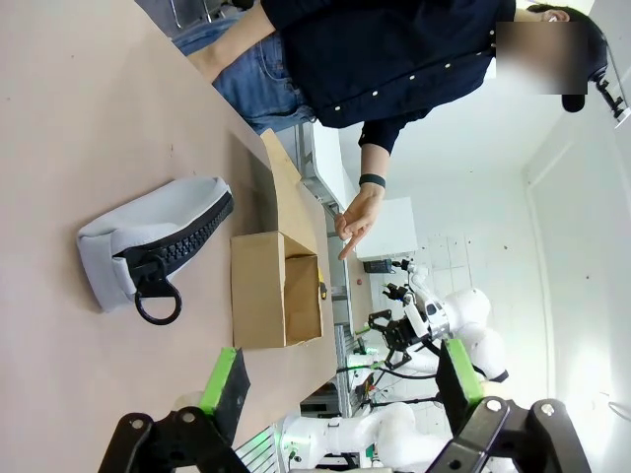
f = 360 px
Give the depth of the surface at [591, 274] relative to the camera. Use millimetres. 2147 millimetres
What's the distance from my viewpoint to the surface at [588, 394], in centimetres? 208.6 centimetres
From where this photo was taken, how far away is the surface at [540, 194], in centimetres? 290.5 centimetres
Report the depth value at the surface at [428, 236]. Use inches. 133.3 inches
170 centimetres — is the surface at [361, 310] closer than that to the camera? no
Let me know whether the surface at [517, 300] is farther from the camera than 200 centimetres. yes
